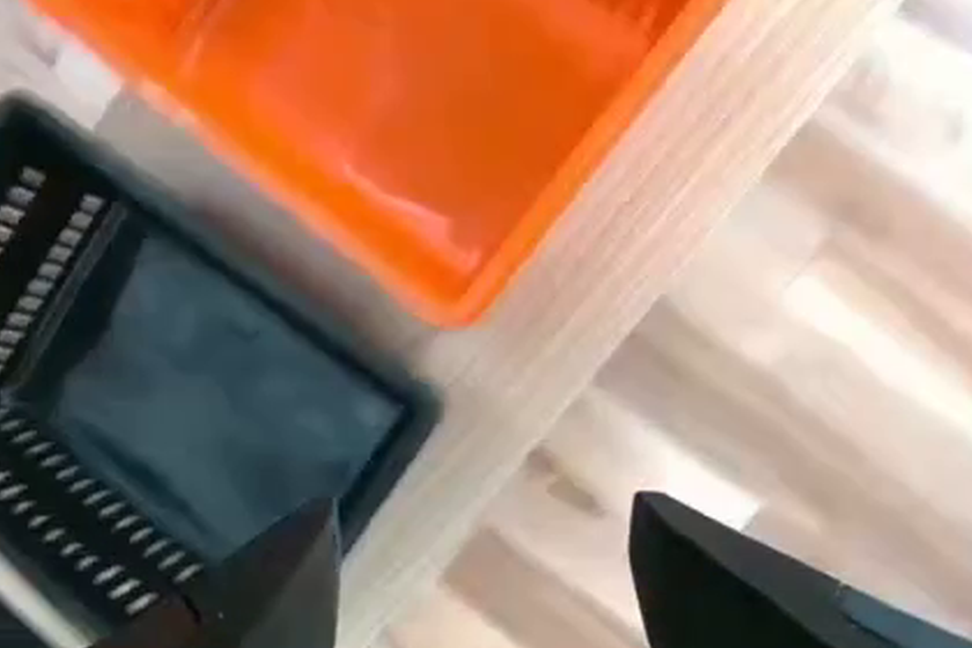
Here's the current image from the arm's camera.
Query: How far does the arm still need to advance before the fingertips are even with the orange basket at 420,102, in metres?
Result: 0.171 metres.
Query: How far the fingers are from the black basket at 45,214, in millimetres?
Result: 208 millimetres.
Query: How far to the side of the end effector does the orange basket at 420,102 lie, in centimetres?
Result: Left: 1.0 centimetres.
